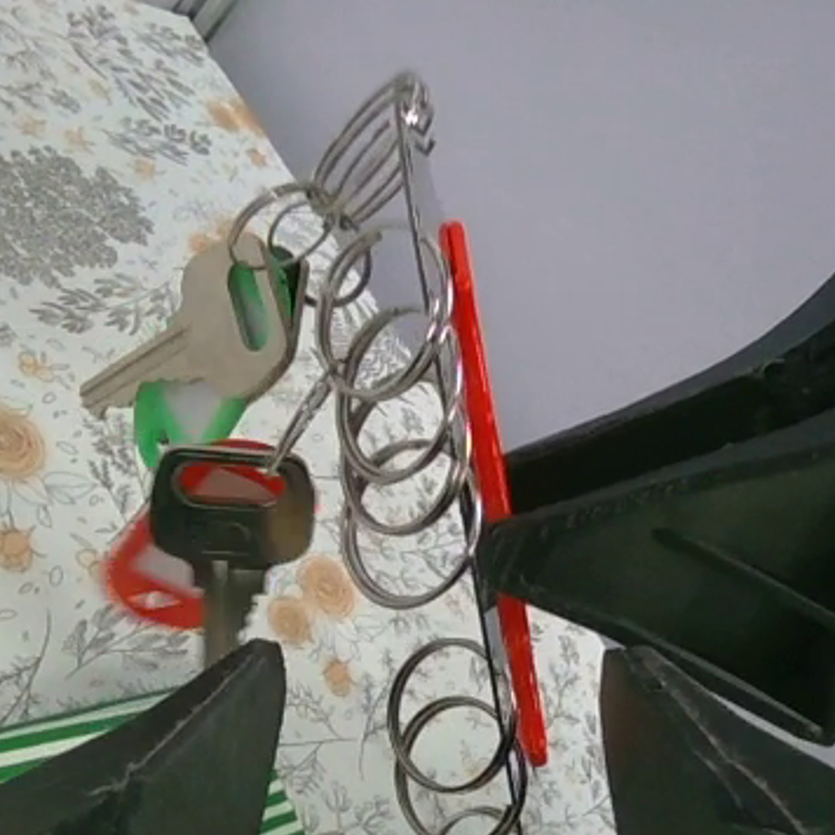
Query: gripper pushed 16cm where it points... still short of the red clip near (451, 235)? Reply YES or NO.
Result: NO
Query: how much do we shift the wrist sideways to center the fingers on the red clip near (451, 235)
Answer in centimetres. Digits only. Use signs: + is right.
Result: 0.2
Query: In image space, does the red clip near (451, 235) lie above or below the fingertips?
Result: above
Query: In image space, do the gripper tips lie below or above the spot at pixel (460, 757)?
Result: above
